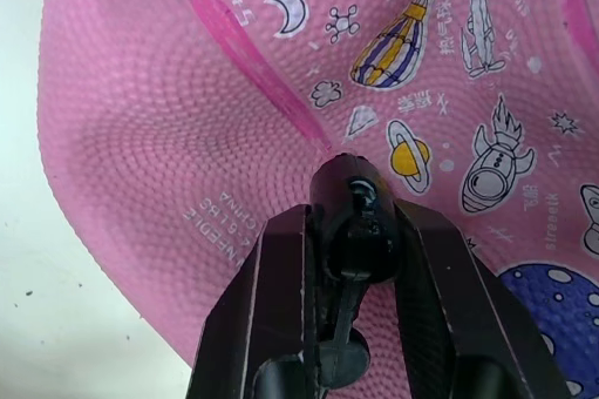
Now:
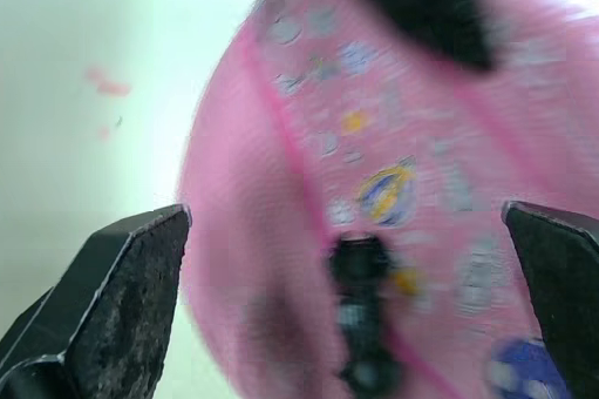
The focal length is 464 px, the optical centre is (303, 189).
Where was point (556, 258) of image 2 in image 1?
on the gripper
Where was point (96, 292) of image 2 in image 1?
on the gripper
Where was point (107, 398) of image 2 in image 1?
on the gripper
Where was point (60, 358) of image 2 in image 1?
on the gripper
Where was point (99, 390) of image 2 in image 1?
on the gripper
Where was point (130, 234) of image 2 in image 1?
on the gripper
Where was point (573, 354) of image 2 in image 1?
on the gripper
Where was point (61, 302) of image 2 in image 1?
on the gripper
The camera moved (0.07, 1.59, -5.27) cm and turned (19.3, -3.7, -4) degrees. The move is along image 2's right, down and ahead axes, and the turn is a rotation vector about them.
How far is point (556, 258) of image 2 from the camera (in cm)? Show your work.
In image 1: it moves with the camera, so can't triangulate
Depth by eye ≈ 8.0 cm
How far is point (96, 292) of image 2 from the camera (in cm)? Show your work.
In image 1: it moves with the camera, so can't triangulate
Depth by eye ≈ 6.2 cm
